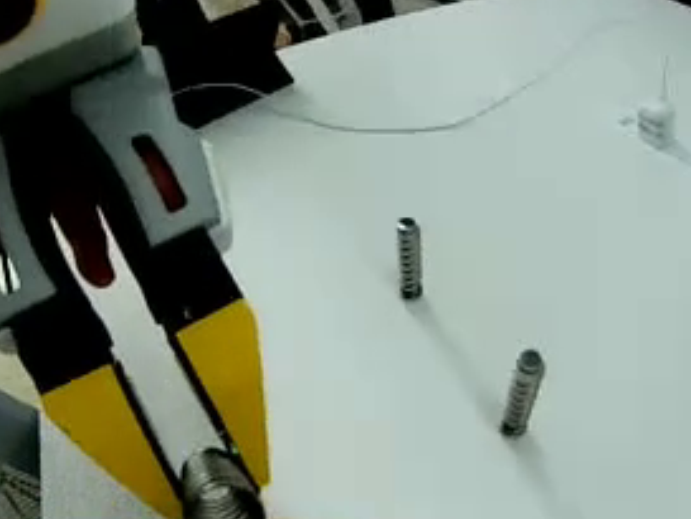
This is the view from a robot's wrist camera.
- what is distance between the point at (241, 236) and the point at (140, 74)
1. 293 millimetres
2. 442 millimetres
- 1.
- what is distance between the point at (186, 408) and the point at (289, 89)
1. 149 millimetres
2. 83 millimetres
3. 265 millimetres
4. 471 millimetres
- 4.
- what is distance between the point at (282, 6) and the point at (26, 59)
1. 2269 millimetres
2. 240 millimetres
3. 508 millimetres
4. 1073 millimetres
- 1.
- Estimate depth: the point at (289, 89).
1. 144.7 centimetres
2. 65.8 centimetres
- 2.
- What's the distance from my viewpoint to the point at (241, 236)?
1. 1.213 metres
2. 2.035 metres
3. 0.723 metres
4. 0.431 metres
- 4.
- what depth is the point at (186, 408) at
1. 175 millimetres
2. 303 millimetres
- 2.
